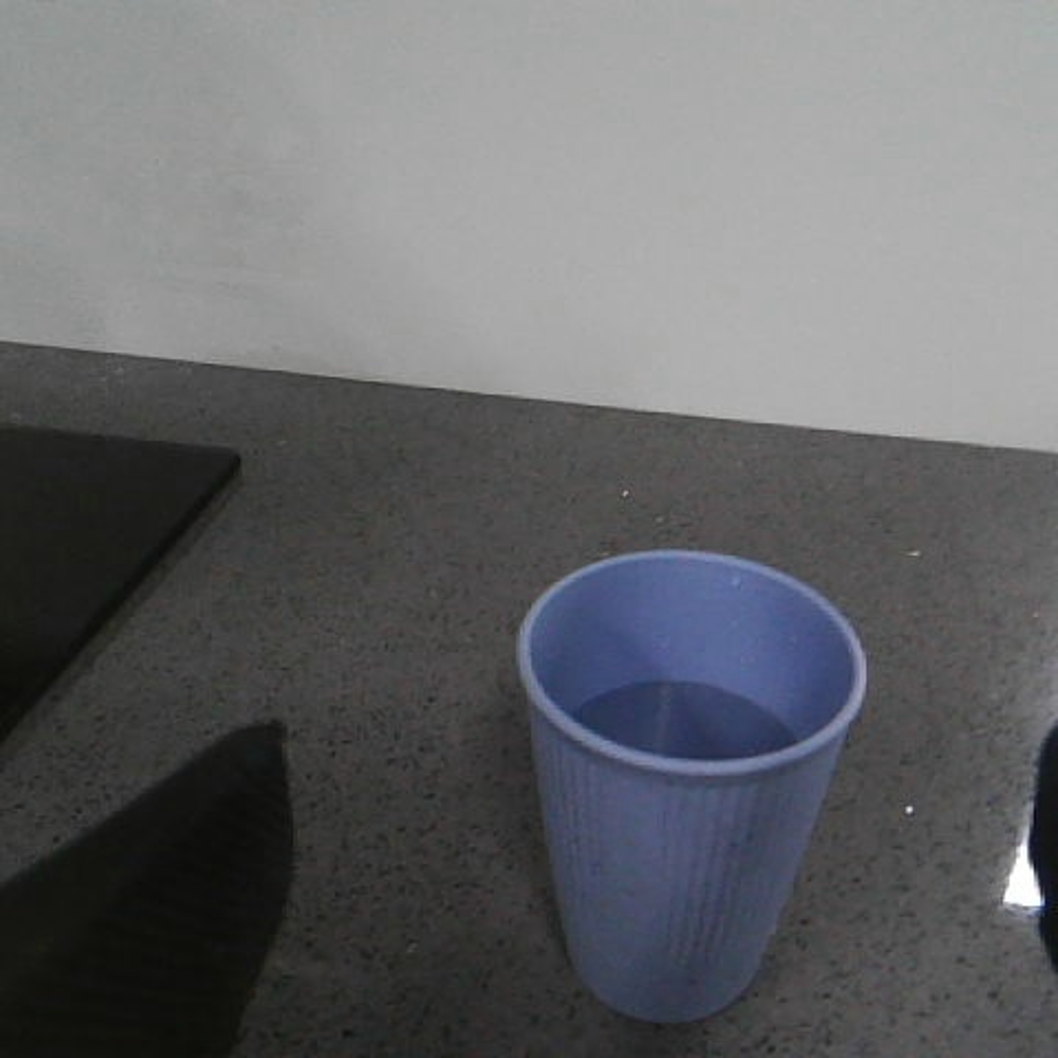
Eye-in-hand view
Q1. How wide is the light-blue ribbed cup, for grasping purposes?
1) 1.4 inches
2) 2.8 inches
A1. 2

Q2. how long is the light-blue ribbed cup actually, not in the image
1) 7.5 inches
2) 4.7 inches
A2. 2

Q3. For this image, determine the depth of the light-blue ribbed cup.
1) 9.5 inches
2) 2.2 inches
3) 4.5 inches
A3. 1

